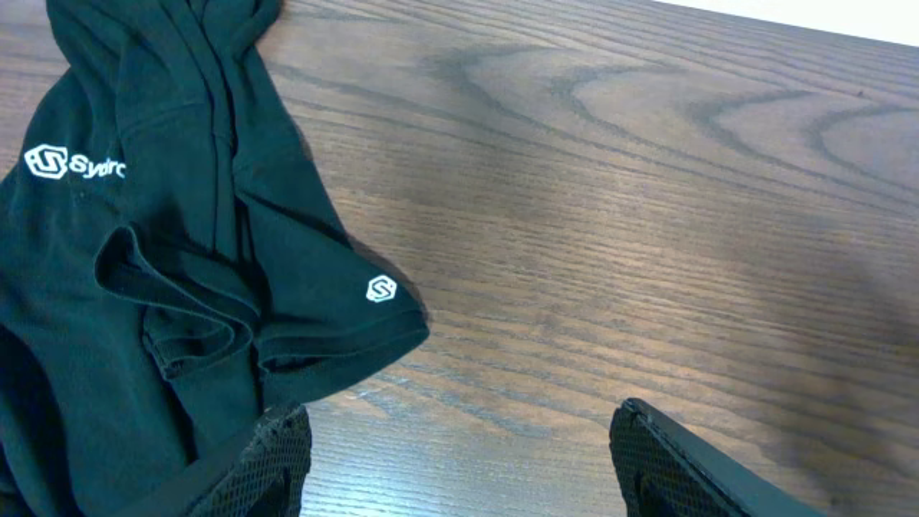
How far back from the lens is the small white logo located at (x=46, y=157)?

Approximately 29.1 cm.

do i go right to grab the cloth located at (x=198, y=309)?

No.

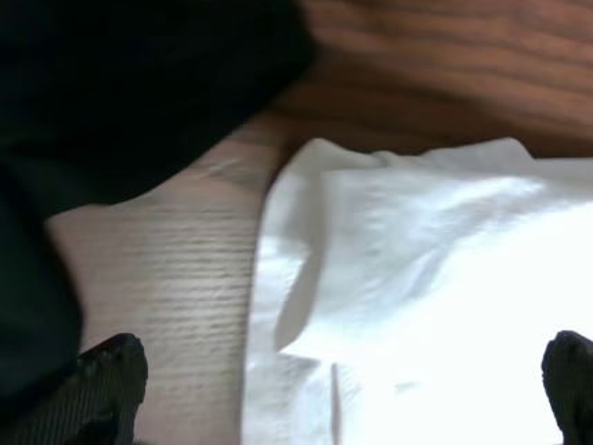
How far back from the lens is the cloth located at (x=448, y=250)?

Approximately 16.5 cm.

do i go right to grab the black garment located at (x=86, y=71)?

No.

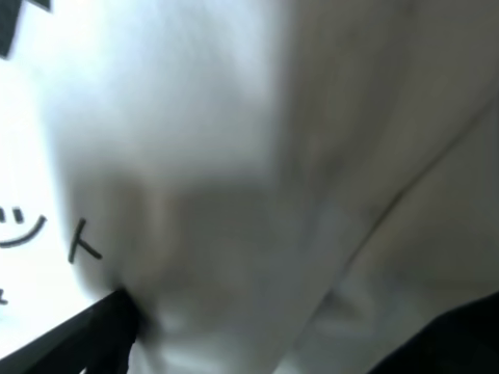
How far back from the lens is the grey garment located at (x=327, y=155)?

Approximately 8.1 cm.

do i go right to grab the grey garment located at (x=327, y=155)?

Yes.

